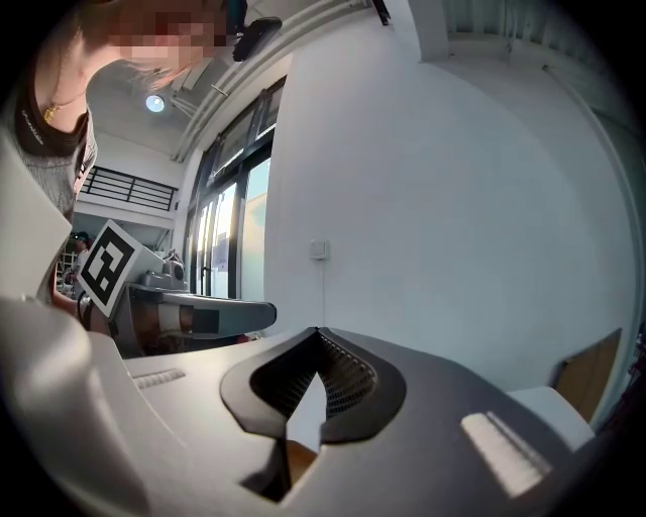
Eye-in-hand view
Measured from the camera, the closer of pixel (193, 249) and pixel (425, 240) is pixel (425, 240).
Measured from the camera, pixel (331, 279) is 0.636 m away.
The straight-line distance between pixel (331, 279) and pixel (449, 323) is 0.469 m.
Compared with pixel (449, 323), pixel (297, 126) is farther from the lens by 0.466 m.
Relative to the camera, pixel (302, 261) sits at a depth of 0.723 m.
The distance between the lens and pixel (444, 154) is 0.428 m.
